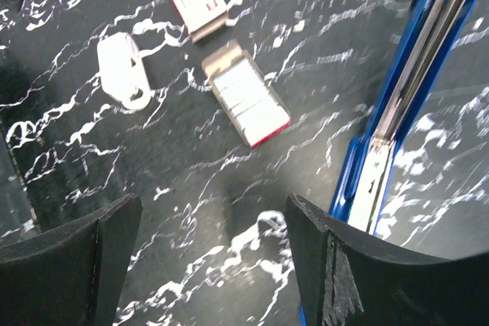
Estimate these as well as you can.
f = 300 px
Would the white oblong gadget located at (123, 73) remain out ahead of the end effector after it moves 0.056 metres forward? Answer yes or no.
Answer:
yes
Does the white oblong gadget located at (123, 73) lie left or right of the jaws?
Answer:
left
